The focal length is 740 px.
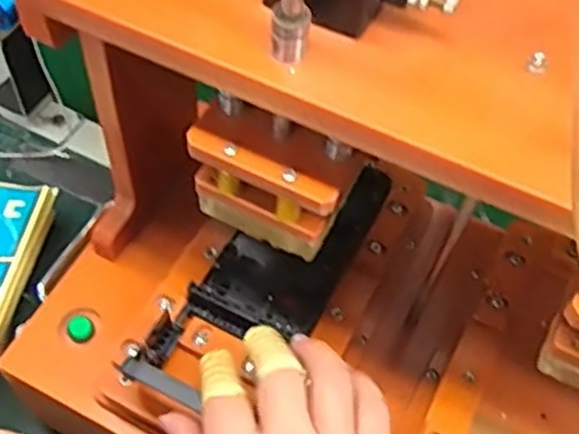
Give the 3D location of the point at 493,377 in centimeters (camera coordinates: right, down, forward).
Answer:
(12.3, 9.7, 44.8)

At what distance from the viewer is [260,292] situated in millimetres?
464

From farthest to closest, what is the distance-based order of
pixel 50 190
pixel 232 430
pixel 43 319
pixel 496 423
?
pixel 50 190 > pixel 43 319 > pixel 496 423 > pixel 232 430

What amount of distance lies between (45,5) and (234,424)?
0.20 metres

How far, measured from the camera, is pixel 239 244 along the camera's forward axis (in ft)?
1.57

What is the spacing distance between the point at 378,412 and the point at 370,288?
0.13 meters

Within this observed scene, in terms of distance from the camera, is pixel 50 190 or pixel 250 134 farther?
pixel 50 190

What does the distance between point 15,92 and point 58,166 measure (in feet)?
0.26

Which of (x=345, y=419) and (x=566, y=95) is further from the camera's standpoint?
(x=345, y=419)

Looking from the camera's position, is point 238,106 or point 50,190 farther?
point 50,190

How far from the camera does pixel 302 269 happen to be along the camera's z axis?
1.544 feet

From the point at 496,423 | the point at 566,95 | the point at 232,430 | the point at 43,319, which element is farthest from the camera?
the point at 43,319

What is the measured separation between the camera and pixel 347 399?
0.34 meters

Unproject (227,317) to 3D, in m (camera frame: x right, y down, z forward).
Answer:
(-0.038, 0.063, 0.452)

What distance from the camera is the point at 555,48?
30.9 cm

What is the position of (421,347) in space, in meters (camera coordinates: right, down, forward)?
(0.088, 0.087, 0.492)

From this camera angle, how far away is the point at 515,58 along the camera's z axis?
306mm

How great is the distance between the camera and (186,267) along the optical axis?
1.583 feet

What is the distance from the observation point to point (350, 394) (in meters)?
0.35

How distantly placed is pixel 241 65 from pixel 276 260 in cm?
20.1

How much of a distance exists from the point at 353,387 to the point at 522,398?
0.15 meters

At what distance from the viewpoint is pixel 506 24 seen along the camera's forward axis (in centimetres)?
31.4

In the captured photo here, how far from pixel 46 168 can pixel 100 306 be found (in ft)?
0.82
